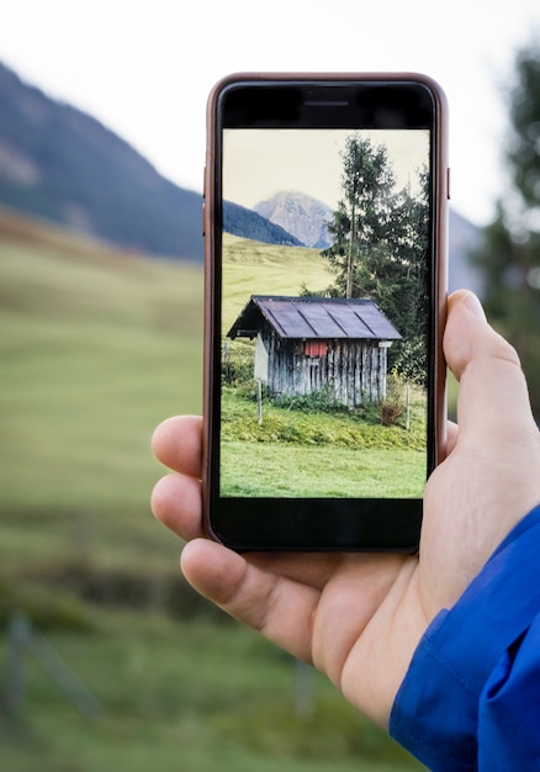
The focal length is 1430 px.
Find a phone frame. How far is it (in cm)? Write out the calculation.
Position in the image: (313, 513)
Opposite edges: (310, 550), (347, 73)
Apparent size = sqrt((347 - 310)^2 + (550 - 73)^2) = 478 px
Actual size ≈ 16.0 cm
Depth = focal length * actual size / apparent size = 1430 * 16.0 / 478 = 47.9 cm
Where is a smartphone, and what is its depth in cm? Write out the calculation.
Position in the image: (324, 310)
Opposite edges: (317, 550), (332, 77)
Apparent size = sqrt((332 - 317)^2 + (550 - 77)^2) = 473 px
Actual size ≈ 15.9 cm
Depth = focal length * actual size / apparent size = 1430 * 15.9 / 473 = 48.1 cm
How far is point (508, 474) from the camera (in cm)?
44.3
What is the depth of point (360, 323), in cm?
48.5
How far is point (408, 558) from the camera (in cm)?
48.0
